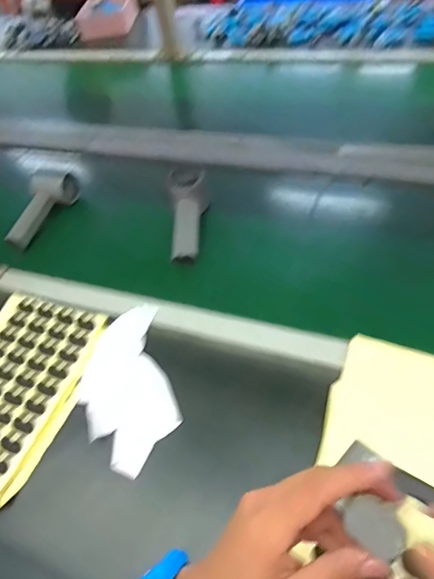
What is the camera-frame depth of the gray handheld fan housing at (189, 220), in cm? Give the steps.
Edges: (187, 169), (191, 261)
True span across the view ≈ 13.5 cm
Span in the image = √((191 - 187)² + (261 - 169)²) = 92 px
Focal length ≈ 420 px
Depth = focal length × true span / span in the image = 420 × 13.5 / 92 = 61.6 cm
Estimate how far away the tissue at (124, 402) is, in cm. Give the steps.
Edges: (108, 325), (141, 469)
True span across the view ≈ 16.4 cm
Span in the image = √((141 - 108)² + (469 - 325)²) = 148 px
Depth = focal length × true span / span in the image = 420 × 16.4 / 148 = 46.5 cm
